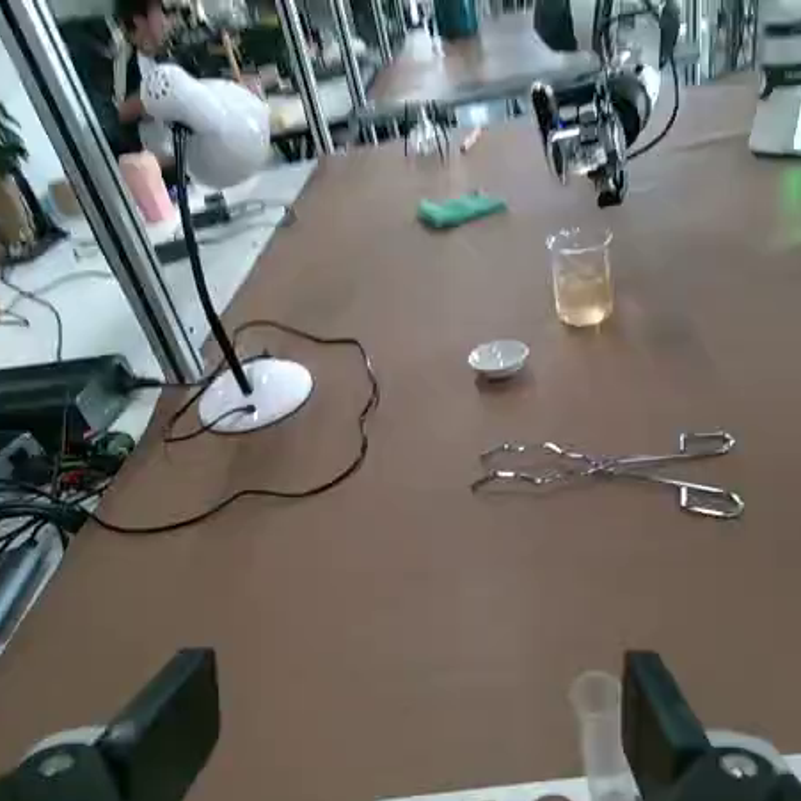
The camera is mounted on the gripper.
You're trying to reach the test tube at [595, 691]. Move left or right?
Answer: right
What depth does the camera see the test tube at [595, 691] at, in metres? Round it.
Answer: 0.44 m
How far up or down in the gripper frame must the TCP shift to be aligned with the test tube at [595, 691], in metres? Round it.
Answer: down by 0.15 m
